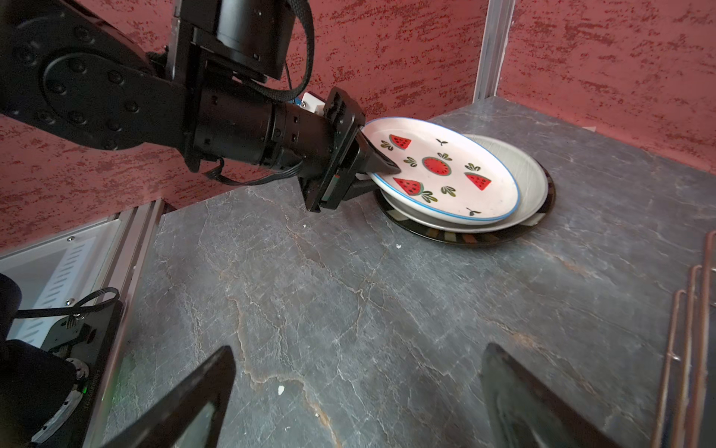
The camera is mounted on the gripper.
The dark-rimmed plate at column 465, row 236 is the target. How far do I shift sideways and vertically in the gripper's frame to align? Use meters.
0.123 m right, then 0.051 m down
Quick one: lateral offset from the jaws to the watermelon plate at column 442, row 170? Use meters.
0.116 m right
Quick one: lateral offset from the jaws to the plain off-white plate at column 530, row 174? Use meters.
0.222 m right
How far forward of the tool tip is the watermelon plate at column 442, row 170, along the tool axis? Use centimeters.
about 24.9 cm
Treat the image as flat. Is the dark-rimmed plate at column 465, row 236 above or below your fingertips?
above
